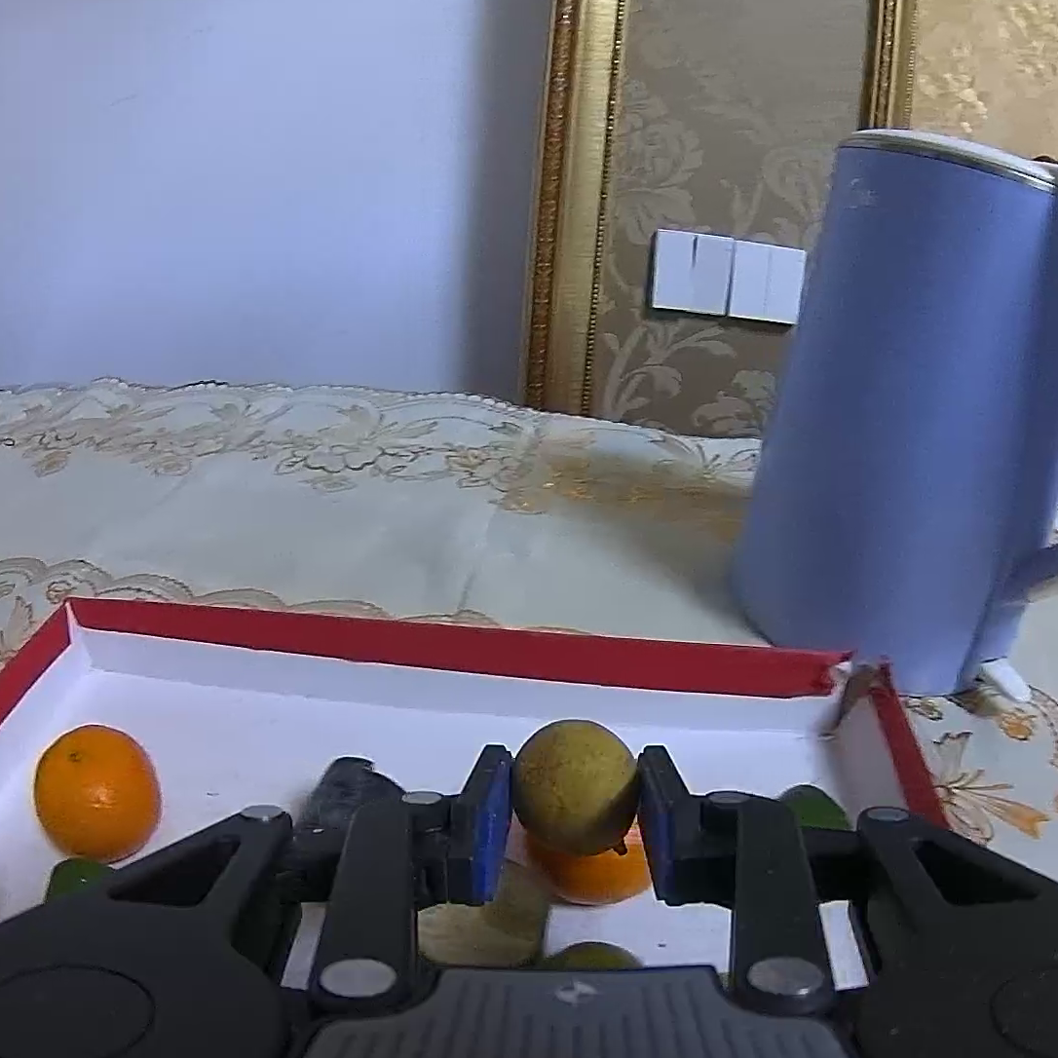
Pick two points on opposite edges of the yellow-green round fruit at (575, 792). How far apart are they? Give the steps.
True span: about 2.5 cm
Edges: (575, 720), (575, 854)
Span in the image = 854 - 720 = 134 px
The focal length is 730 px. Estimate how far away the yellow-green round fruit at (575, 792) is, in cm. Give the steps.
Distance = focal length * true span / span in the image = 730 * 2.5 / 134 = 13.6 cm
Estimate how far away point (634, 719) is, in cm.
26.2
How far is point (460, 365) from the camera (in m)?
0.87
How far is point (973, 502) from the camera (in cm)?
25.4
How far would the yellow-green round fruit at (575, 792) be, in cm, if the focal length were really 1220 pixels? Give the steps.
Distance = focal length * true span / span in the image = 1220 * 2.5 / 134 = 22.8 cm
